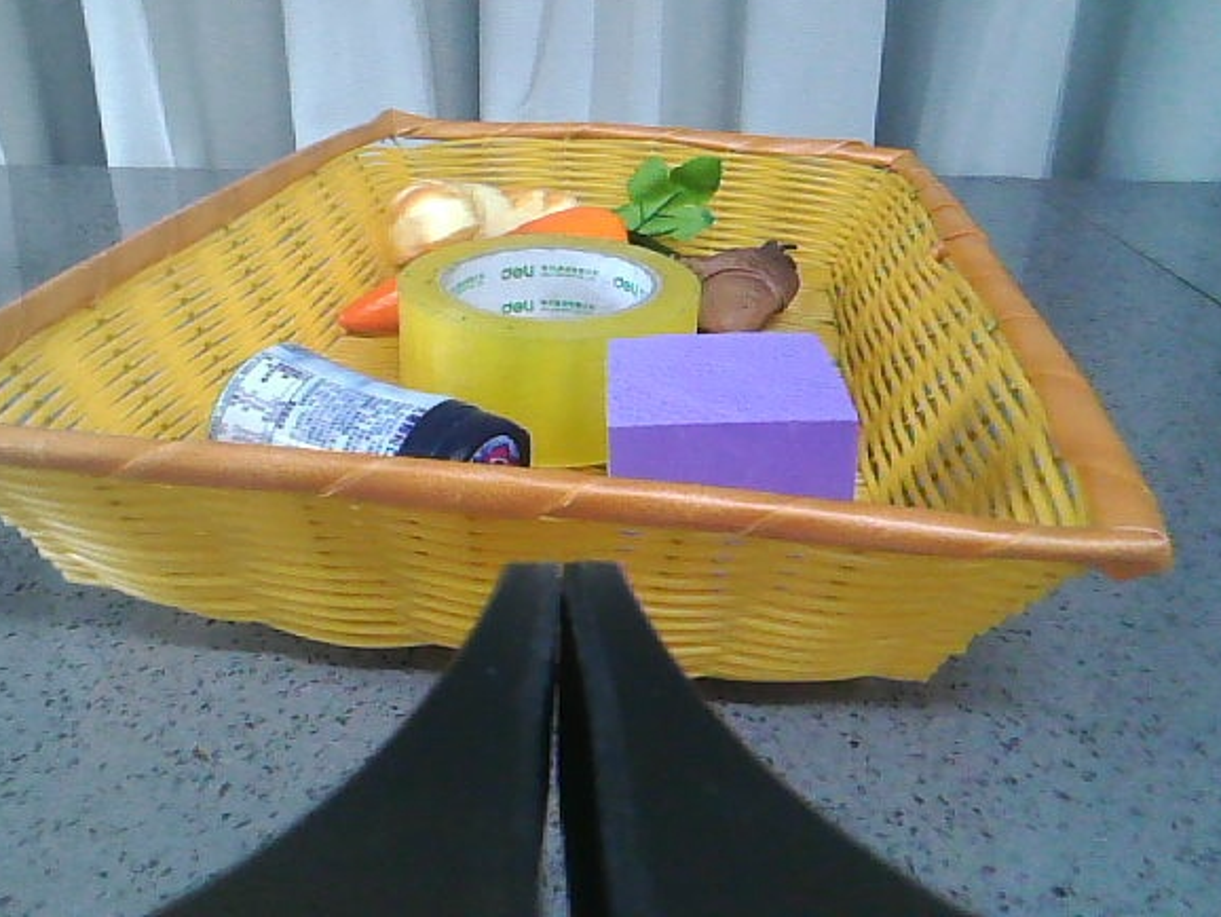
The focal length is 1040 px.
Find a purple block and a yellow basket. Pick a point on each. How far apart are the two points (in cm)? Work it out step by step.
Purple block: at (731, 415), depth ≈ 25.8 cm
Yellow basket: at (905, 313), depth ≈ 40.2 cm
Offset in the image plane ≈ 9.7 cm
Depth offset = 40.2 - 25.8 = 14.4 cm
Straight-line distance = sqrt(offset in the image plane^2 + depth offset^2) = sqrt(9.7^2 + 14.4^2) = 17.4 cm
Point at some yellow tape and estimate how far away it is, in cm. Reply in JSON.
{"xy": [548, 341], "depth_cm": 32.9}
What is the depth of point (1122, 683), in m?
0.273
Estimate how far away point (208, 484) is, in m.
0.223
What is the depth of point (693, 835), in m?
0.063
